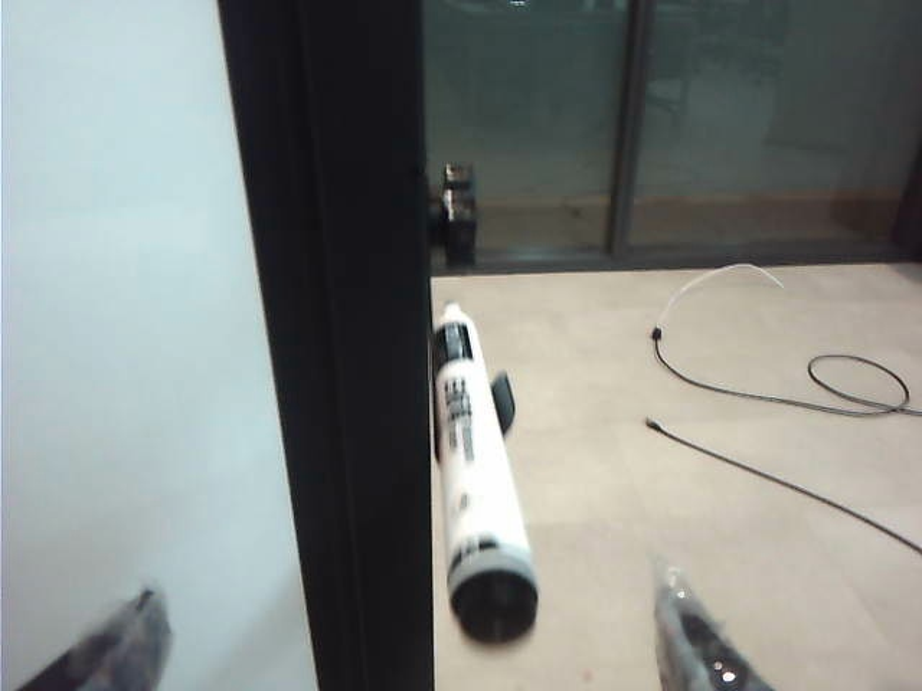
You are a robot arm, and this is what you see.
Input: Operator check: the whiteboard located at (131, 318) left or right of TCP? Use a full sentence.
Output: The lateral correction needed for the whiteboard located at (131, 318) is to the left.
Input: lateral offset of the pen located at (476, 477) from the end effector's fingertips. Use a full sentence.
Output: To be in line with the pen located at (476, 477), the fingertips should slide 1.0 cm to the right.
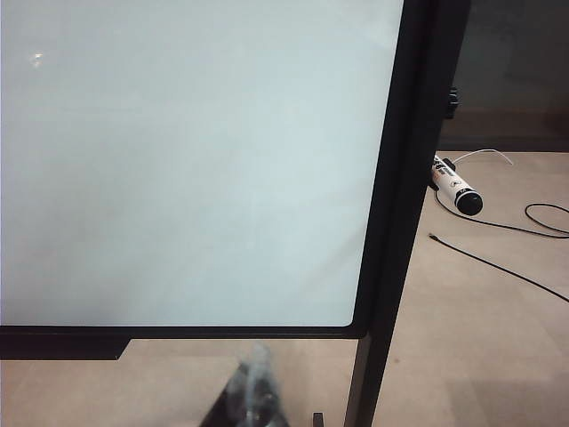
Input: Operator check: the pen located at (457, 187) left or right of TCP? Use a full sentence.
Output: The lateral correction needed for the pen located at (457, 187) is to the right.
